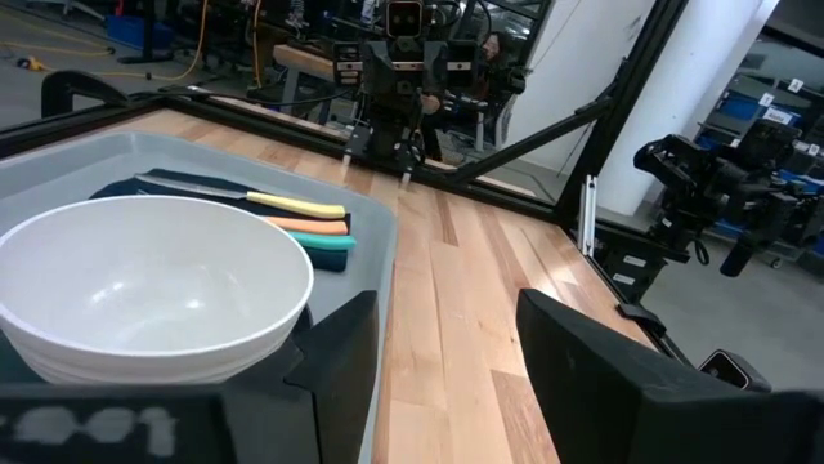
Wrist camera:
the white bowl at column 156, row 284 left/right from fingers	left by 18.3 cm
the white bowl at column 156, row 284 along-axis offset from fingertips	15.1 cm
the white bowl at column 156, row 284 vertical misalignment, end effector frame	down by 6.8 cm
